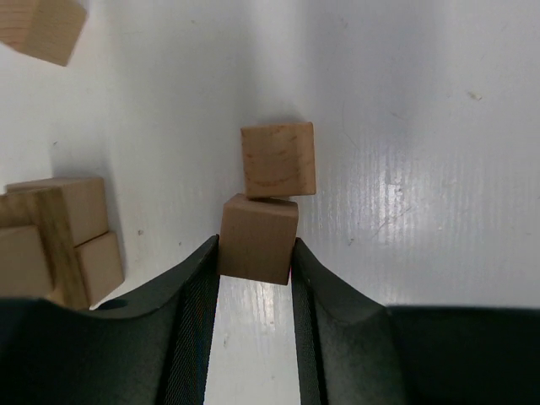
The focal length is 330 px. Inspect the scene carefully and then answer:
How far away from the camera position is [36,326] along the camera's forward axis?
3.7cm

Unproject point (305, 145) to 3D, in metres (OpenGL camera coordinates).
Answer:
(0.015, 0.024, -0.133)

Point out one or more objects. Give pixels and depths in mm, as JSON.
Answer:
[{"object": "plain tan wood block", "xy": [257, 239], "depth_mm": 137}]

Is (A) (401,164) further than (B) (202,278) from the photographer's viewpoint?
Yes

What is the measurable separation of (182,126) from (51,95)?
0.235 feet

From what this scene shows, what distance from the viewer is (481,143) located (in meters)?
0.154

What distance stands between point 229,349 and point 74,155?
0.136 m

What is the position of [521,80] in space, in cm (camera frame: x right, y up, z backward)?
(11.4, 5.6, -14.7)

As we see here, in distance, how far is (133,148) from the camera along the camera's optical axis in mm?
170

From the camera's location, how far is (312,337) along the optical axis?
71mm

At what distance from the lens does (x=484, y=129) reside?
6.01 inches

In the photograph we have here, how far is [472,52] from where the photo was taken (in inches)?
5.79

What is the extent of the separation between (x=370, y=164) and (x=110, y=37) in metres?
0.142

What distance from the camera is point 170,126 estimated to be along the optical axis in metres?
0.166

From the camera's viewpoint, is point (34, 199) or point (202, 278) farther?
point (34, 199)

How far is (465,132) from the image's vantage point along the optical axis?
0.505 feet

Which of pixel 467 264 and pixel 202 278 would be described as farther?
pixel 467 264
